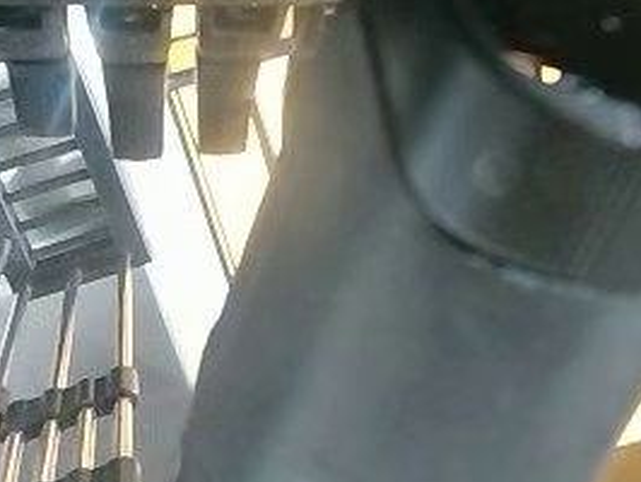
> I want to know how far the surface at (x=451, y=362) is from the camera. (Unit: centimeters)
5.7 centimeters or so.
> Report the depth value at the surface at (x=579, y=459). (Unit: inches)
Maybe 2.5 inches.
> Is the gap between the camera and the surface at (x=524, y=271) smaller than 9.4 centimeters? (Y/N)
Y.
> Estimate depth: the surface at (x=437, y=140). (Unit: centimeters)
It's 5.1 centimeters away.
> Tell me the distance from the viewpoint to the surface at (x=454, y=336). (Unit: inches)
Depth: 2.2 inches.
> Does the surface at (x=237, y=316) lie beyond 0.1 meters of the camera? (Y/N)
N.
